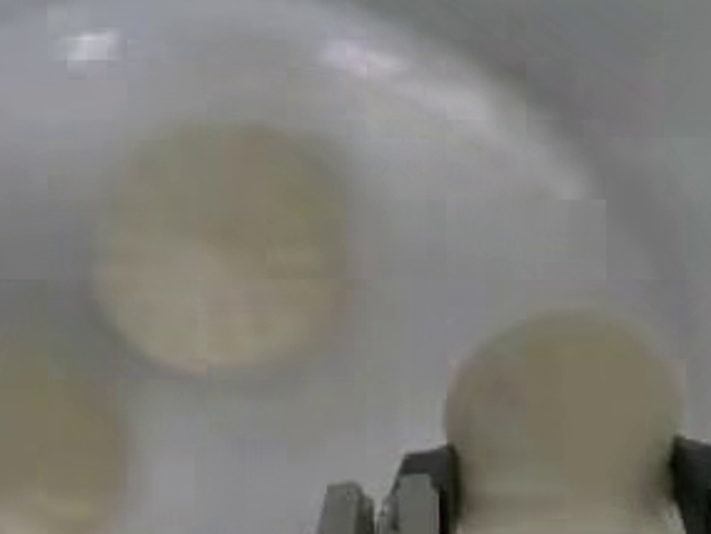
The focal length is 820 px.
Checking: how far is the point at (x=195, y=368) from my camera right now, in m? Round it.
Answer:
0.28 m
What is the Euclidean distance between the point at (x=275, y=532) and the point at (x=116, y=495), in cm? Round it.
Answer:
5 cm
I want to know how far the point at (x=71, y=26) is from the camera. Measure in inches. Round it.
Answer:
10 in
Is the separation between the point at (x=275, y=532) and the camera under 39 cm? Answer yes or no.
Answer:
yes
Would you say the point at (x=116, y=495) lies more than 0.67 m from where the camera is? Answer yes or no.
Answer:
no
